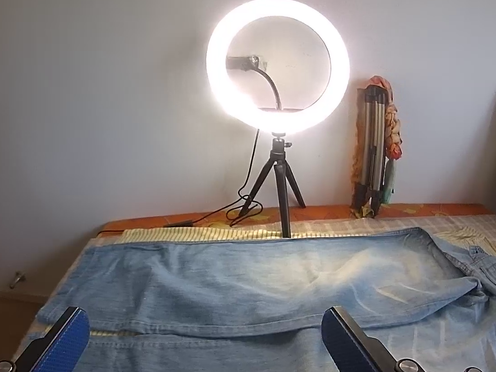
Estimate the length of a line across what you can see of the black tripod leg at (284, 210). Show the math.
True span ≈ 14.0 cm
Edges: (279, 162), (288, 237)
Span in pixels = √((288 - 279)² + (237 - 162)²) = 76 px
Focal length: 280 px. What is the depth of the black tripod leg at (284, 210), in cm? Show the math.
Distance = focal length · true span / span in pixels = 280 · 14.0 / 76 = 51.6 cm
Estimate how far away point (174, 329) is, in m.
0.338
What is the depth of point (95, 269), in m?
0.480
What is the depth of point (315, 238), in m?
0.479
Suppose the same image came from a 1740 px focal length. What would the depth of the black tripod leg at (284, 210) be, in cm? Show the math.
Distance = focal length · true span / span in pixels = 1740 · 14.0 / 76 = 320.5 cm
